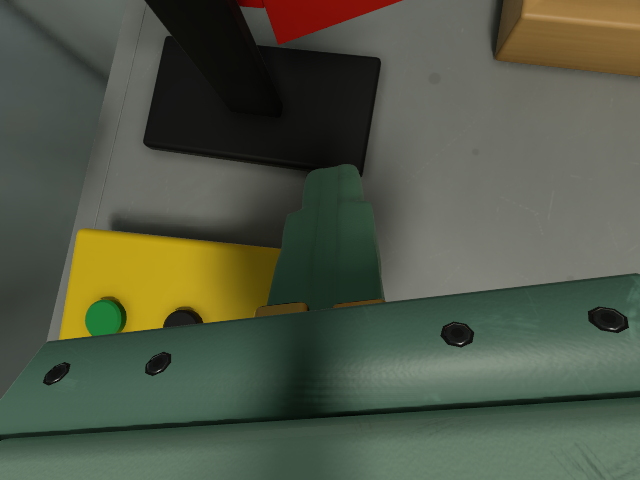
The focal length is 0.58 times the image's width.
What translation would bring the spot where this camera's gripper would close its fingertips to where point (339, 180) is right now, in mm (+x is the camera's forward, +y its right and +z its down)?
(-18, 0, -1)

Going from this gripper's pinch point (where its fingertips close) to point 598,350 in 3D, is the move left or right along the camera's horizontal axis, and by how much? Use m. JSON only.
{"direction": "right", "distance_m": 0.031}

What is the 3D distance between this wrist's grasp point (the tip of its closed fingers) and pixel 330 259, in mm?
57

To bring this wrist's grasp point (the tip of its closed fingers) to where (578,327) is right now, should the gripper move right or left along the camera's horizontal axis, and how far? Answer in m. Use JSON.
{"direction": "right", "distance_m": 0.031}

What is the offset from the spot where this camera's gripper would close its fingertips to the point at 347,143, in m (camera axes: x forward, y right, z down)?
(0.121, 0.013, -0.049)

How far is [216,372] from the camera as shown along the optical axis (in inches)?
2.45

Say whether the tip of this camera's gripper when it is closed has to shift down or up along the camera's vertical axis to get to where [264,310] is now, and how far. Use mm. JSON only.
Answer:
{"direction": "down", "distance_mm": 36}

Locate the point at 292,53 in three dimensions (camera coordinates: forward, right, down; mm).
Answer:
(284, -20, -139)

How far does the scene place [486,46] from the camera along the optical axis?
0.28 m

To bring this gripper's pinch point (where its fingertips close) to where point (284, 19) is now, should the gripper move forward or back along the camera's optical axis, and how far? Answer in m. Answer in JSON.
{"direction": "forward", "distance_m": 0.035}

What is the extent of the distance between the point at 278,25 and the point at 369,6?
1.94 inches

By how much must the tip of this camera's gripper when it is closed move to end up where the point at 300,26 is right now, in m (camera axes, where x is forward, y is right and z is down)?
(0.038, -0.016, -0.086)

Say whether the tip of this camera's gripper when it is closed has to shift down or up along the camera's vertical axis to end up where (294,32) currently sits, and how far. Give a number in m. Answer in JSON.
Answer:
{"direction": "up", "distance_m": 0.086}

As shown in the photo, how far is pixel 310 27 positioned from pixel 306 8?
0.044 ft

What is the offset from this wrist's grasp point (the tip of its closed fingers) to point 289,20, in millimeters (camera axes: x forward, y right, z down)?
(35, -21, -87)

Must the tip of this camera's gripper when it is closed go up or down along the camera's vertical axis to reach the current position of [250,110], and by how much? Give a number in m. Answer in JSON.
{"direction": "up", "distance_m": 0.072}

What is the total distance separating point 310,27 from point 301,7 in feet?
0.05

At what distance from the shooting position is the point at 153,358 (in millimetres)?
68

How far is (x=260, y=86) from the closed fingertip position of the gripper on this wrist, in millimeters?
117

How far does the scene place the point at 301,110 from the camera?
27.8 centimetres
